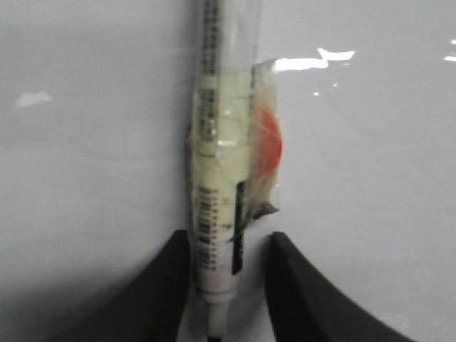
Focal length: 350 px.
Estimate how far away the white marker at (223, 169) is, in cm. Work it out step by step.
Real size ≈ 1.5 cm
Edge pixels: (192, 168), (249, 171)
Size in the image = sqrt((249 - 192)^2 + (171 - 168)^2) = 57 px
Depth = focal length * real size / size in the image = 350 * 1.5 / 57 = 9.2 cm
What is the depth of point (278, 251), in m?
0.10
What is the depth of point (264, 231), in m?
0.12
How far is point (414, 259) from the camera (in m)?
0.13
